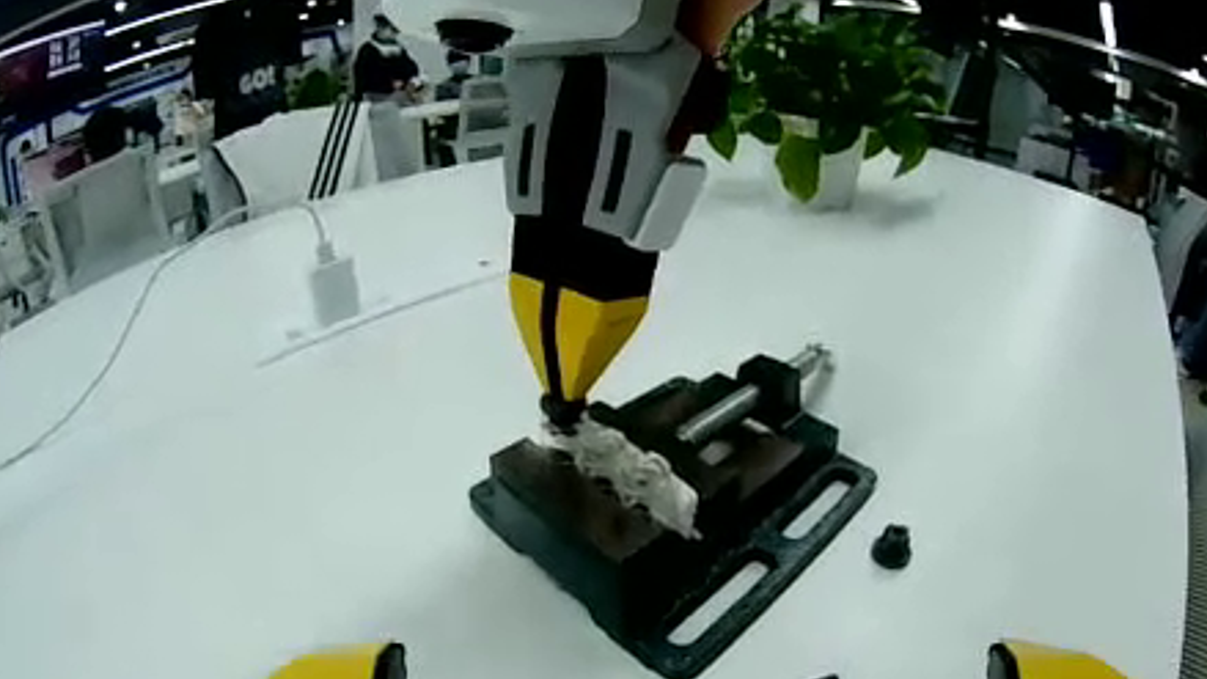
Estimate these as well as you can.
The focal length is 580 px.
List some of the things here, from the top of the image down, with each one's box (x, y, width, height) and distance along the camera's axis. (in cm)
1. green potted plant: [709, 11, 231, 198], 66.4 cm
2. green potted plant: [289, 69, 55, 41], 238.5 cm
3. gray mesh chair: [454, 77, 55, 85], 290.1 cm
4. white power adapter: [308, 239, 52, 91], 39.5 cm
5. crumpled clear plastic: [544, 418, 154, 121], 20.6 cm
6. small black plastic part: [872, 525, 41, 47], 23.4 cm

